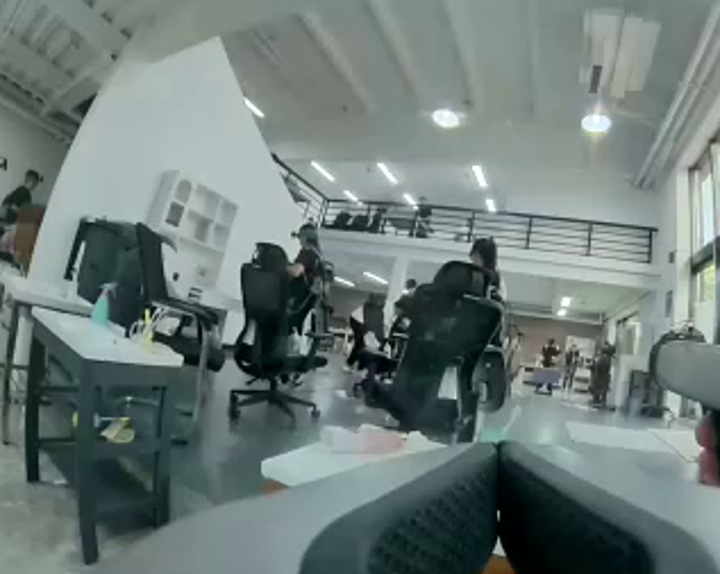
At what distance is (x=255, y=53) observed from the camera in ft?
20.538

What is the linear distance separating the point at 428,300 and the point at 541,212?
20.052 ft

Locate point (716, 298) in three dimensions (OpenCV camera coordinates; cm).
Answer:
(513.7, 22.2, 326.8)

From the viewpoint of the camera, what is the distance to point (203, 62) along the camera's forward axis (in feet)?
12.060

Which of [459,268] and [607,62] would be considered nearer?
[459,268]

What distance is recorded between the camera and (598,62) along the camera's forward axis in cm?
386.2

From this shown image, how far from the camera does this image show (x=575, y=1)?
3299 mm

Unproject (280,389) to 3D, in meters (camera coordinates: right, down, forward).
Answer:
(-0.667, 0.817, 2.912)

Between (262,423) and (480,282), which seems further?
(262,423)

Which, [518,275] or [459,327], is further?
[518,275]

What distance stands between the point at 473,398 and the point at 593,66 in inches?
204.92

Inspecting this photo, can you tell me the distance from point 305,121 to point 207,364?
7.667 metres

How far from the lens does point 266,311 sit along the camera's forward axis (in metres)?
2.525

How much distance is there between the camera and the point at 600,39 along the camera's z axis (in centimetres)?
351.1

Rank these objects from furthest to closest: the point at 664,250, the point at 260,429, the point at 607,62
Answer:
1. the point at 664,250
2. the point at 607,62
3. the point at 260,429

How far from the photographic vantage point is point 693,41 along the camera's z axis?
2.645 m

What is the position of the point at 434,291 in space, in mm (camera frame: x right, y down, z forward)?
(359, 23, 1677)

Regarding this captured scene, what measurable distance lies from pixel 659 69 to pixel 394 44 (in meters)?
4.597

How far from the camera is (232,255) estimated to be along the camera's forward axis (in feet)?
15.949

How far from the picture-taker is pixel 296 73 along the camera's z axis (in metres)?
6.793

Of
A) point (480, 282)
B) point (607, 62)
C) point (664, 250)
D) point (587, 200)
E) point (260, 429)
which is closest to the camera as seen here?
point (480, 282)

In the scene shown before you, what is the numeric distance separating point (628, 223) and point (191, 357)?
750.7cm

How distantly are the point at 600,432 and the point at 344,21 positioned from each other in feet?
24.184
